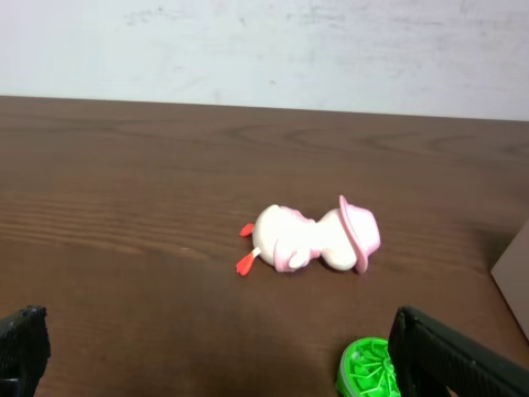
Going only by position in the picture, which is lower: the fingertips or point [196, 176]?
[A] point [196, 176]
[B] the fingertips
B

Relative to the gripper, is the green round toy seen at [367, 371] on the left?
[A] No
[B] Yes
A

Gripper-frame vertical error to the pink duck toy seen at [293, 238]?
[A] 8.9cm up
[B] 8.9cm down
B

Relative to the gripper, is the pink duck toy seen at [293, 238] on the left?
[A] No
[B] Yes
A

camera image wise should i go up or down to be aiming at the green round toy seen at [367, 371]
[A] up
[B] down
B

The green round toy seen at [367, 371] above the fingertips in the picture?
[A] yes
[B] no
B

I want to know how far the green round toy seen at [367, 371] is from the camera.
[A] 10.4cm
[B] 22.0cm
B

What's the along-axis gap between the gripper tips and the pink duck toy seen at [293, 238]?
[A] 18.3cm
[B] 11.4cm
A

